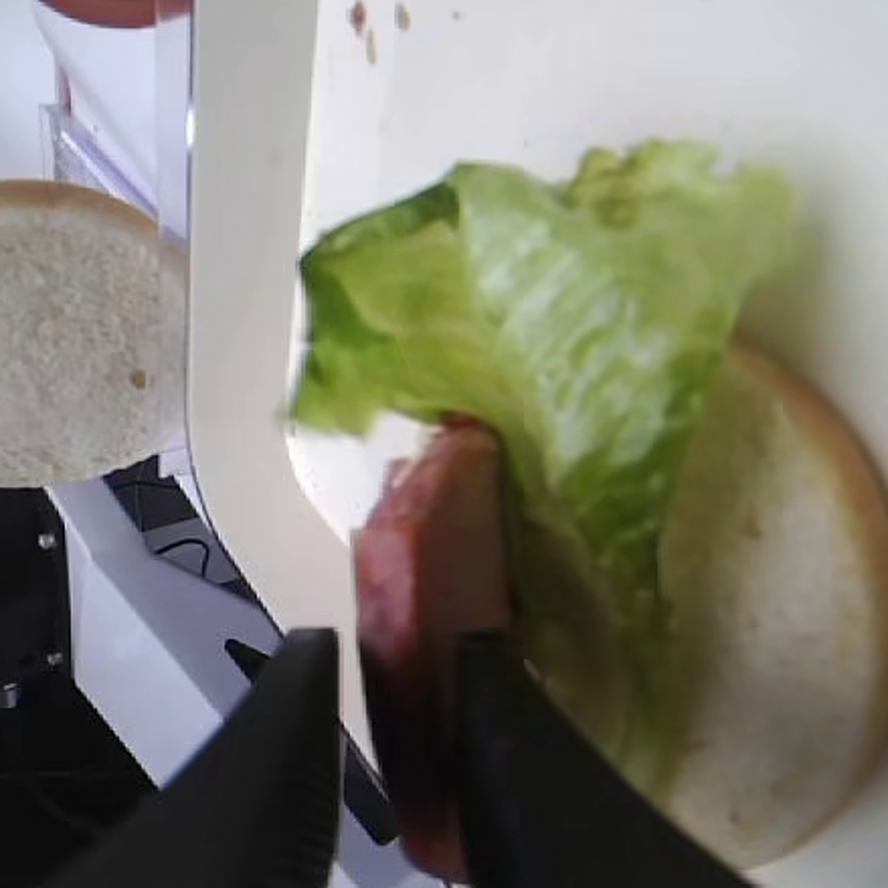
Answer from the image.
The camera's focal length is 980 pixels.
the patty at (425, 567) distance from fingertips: 2.1 cm
